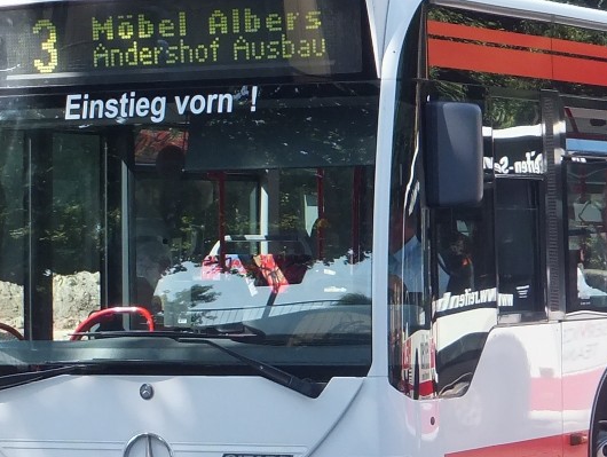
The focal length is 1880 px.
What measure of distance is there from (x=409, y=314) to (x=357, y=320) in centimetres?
24

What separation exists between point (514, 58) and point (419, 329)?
5.66ft

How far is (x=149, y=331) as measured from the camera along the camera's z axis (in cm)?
904

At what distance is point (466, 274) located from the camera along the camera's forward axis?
8982 millimetres

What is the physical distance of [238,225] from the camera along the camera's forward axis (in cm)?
884

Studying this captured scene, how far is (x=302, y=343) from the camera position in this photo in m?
8.66

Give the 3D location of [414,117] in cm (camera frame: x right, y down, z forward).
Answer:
(52, -52, 874)

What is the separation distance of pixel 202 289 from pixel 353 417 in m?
1.00

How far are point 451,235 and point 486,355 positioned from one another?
633mm

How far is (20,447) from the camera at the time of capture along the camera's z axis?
30.2ft

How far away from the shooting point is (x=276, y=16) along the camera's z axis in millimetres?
8950

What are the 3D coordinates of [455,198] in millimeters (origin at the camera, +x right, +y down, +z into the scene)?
(689, -136, 8505)

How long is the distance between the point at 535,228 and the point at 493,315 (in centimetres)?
67

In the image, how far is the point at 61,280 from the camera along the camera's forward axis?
9.25 m

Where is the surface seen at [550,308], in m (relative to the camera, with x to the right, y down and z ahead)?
(1.27, 0.41, 9.59)

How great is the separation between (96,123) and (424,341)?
1.99 meters

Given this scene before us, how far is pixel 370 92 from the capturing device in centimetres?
874

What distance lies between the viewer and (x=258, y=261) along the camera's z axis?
28.7 feet
